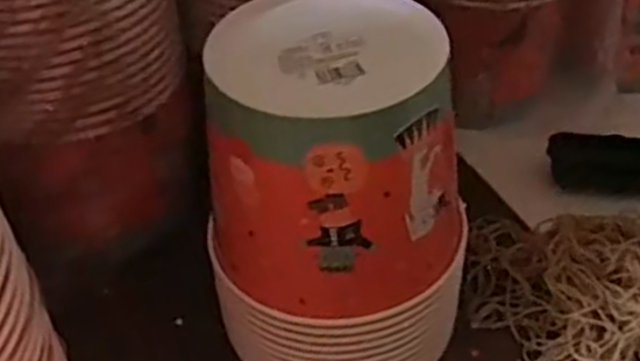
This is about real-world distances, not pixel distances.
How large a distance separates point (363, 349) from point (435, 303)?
0.063 meters

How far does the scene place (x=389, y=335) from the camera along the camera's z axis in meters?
0.468

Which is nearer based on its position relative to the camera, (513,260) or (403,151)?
(403,151)

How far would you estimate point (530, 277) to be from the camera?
553mm

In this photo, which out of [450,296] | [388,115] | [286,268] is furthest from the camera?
[450,296]

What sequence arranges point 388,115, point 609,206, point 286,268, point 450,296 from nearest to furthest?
point 388,115, point 286,268, point 450,296, point 609,206

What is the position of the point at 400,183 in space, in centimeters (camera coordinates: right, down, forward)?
(4.2, 0.2, 41.0)

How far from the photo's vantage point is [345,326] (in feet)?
1.510

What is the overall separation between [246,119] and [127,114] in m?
0.145

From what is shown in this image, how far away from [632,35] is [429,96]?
1.150ft

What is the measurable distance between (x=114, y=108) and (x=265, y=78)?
134mm

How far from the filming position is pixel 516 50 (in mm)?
652

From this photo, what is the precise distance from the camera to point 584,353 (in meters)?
0.513

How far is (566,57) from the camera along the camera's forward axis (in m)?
0.659

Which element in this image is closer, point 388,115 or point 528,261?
point 388,115

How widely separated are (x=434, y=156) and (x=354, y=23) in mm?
89

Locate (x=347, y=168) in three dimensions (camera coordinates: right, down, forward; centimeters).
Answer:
(1.4, -0.6, 39.5)

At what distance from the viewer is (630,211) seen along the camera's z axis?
2.035 ft

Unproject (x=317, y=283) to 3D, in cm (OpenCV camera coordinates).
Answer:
(-0.2, 5.7, 43.8)

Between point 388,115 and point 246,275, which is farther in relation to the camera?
point 246,275

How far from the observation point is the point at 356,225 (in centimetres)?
41.7

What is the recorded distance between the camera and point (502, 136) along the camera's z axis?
0.693 meters

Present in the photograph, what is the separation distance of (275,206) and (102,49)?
15.5 centimetres
